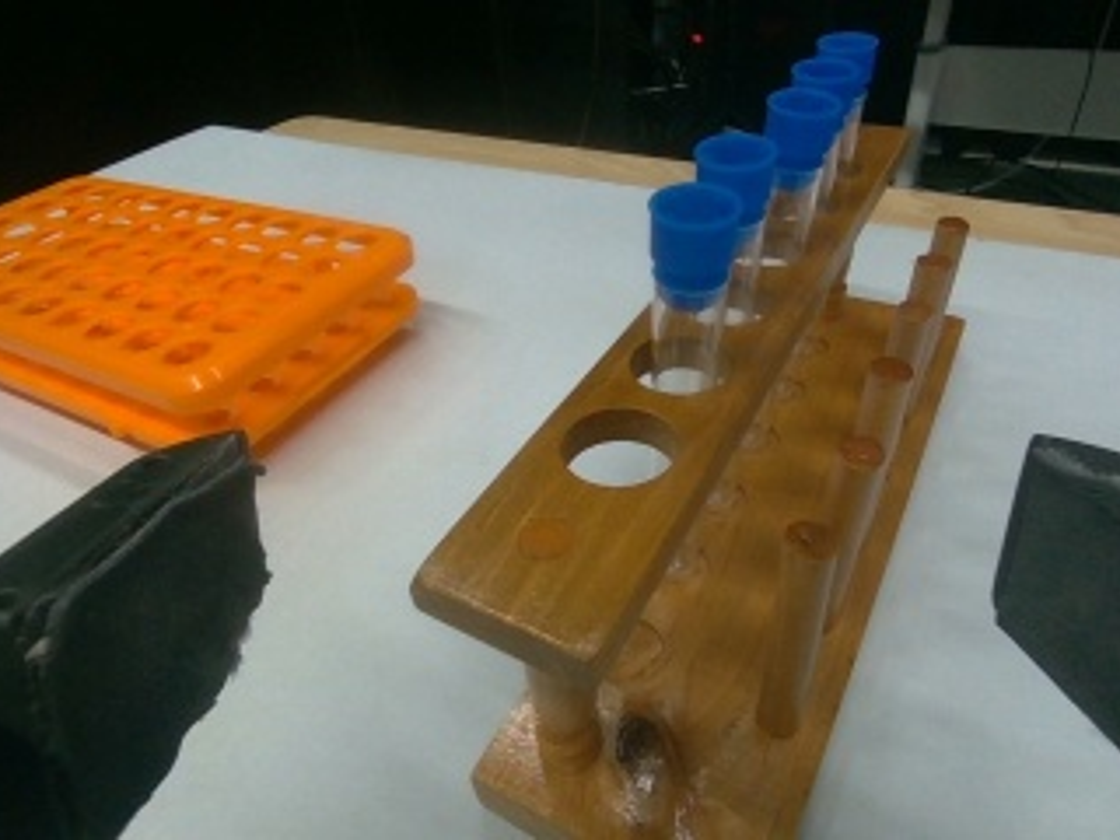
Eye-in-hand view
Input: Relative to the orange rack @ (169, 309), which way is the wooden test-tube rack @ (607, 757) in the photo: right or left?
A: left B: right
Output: B
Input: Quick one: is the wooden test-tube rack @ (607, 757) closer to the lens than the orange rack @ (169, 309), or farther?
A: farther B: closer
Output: B
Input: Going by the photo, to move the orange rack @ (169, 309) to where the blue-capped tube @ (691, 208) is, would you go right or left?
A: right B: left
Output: A
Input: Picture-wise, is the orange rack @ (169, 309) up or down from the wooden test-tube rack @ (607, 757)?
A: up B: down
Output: A
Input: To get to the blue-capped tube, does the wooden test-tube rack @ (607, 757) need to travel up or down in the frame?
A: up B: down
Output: A
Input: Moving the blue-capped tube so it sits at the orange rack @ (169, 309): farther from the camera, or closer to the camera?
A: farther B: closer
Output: A
